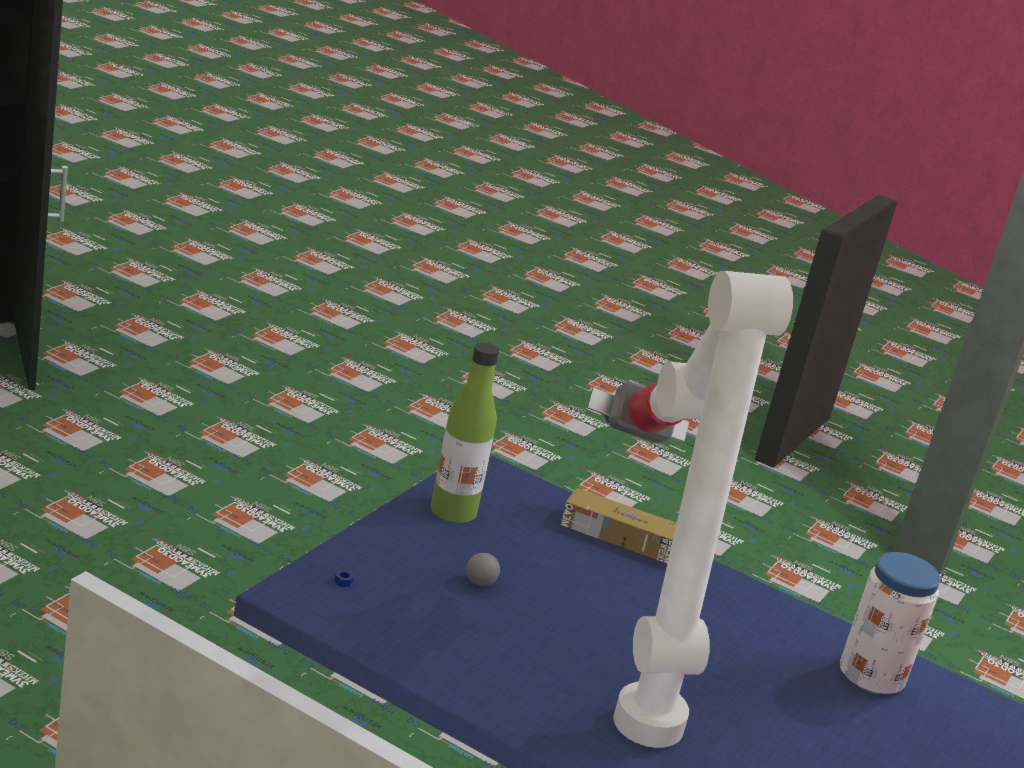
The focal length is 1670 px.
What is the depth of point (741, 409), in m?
1.630
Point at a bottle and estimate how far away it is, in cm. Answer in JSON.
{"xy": [467, 442], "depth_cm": 204.0}
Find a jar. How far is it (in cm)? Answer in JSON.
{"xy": [890, 623], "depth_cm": 188.3}
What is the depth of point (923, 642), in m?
3.231
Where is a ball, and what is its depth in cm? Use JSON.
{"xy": [483, 569], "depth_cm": 194.9}
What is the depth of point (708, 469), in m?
1.650
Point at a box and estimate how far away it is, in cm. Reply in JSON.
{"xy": [619, 524], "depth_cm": 210.1}
